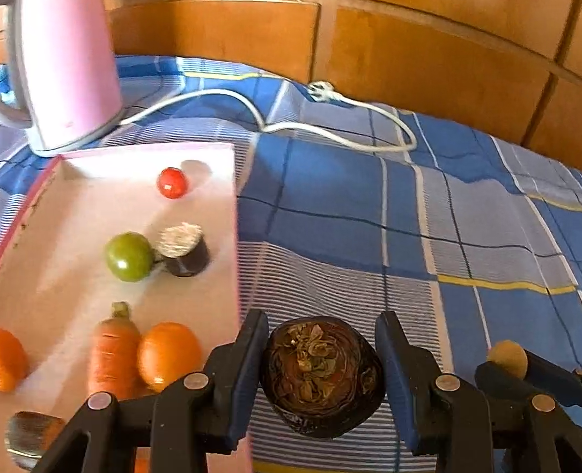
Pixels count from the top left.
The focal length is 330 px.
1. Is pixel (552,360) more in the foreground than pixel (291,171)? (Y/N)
Y.
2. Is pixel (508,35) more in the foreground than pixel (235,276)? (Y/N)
N.
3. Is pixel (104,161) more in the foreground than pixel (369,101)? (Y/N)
Y.
